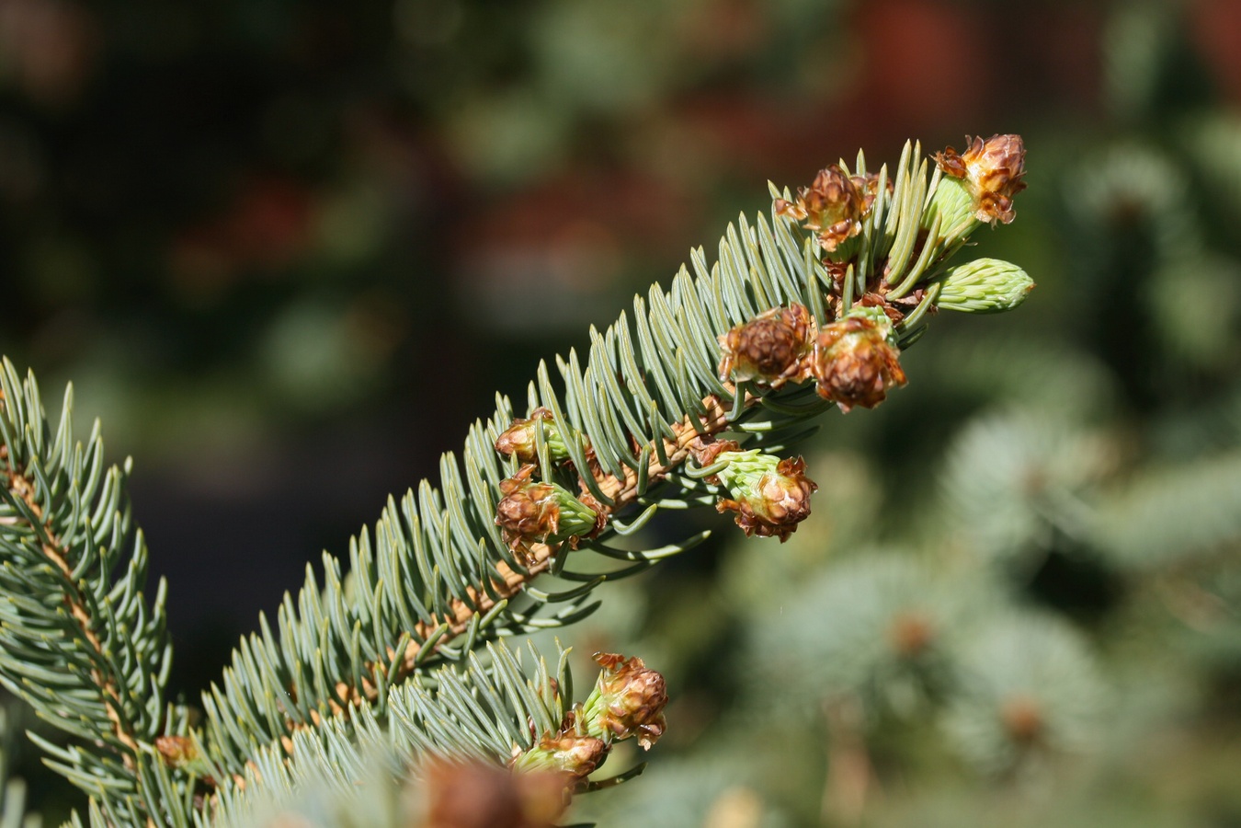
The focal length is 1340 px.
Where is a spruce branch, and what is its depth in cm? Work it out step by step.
Position in the image: (624, 440)
Edges: (209, 750), (1021, 148)
Size in pixels = √((1021 − 209)² + (750 − 148)²) = 1011 px
Real size ≈ 13.5 cm
Distance from the camera = focal length × real size ÷ size in pixels = 1340 × 13.5 ÷ 1011 = 17.9 cm
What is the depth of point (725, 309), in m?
0.180
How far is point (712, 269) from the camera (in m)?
0.180
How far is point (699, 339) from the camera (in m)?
0.175
